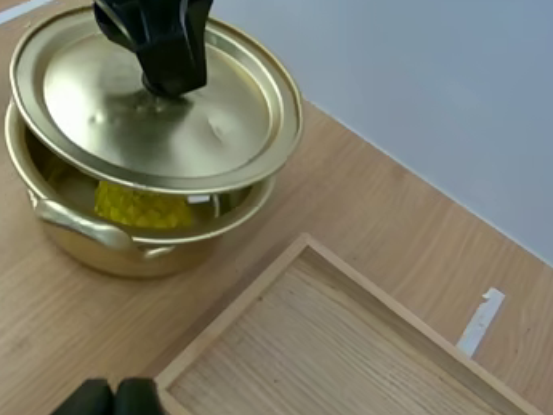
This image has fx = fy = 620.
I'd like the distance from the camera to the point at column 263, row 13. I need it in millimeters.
537 mm or so.
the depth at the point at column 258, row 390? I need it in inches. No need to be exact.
Depth: 14 in.
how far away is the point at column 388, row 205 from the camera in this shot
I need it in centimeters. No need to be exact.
It's 50 cm away.
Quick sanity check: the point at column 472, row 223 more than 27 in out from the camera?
No
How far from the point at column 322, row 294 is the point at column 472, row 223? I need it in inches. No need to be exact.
It's about 7 in.
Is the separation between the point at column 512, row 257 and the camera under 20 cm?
No
